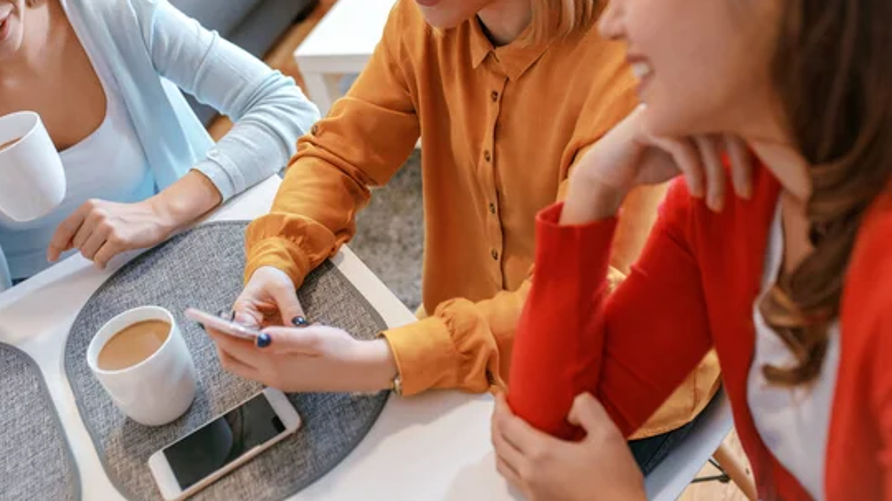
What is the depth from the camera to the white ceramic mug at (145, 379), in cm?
76.9
